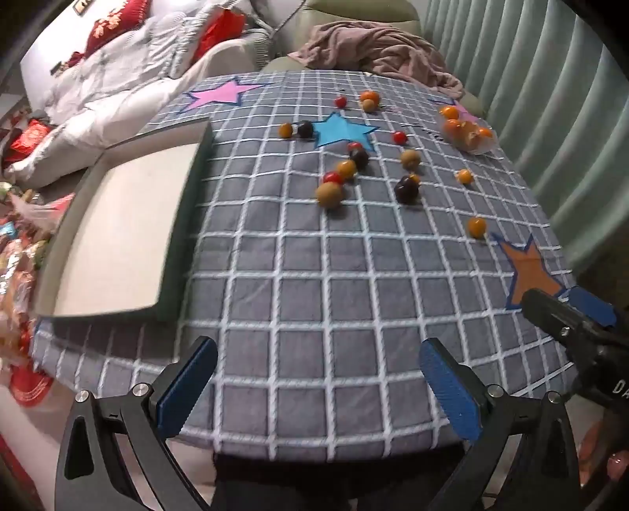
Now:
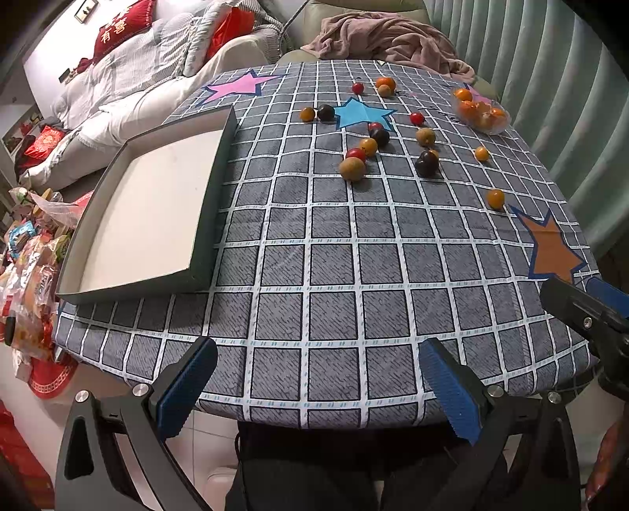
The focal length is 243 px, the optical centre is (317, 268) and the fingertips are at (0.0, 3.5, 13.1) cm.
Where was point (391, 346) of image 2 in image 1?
[359, 386]
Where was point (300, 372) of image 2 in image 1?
[268, 409]
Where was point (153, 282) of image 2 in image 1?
[122, 314]
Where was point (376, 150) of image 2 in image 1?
[355, 172]
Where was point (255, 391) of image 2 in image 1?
[225, 425]
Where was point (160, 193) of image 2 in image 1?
[132, 212]
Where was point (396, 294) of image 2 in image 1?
[366, 332]
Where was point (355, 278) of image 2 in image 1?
[324, 315]
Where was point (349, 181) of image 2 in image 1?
[324, 208]
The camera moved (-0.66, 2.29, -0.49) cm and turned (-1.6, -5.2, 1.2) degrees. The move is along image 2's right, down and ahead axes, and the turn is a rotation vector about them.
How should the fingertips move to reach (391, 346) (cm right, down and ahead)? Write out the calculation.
Same point in image 1: (359, 386)
Lens distortion: too large to triangulate
Depth ≈ 16.0 cm
Right of the camera ≈ 5.2 cm
Down from the camera ≈ 5.5 cm
Offset = (right, down, depth) − fingertips = (5.2, 5.5, 16.0) − (0.0, 3.5, 13.1) = (5.2, 2.0, 2.9) cm
If I closed now, would that point be between the fingertips? no
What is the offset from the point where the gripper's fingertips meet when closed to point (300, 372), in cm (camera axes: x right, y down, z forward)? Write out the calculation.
Same point in image 1: (268, 409)
Lens distortion: too large to triangulate
Depth ≈ 15.4 cm
Right of the camera ≈ -1.1 cm
Down from the camera ≈ 7.0 cm
Offset = (right, down, depth) − fingertips = (-1.1, 7.0, 15.4) − (0.0, 3.5, 13.1) = (-1.1, 3.5, 2.3) cm
If I closed now, would that point be between the fingertips? no
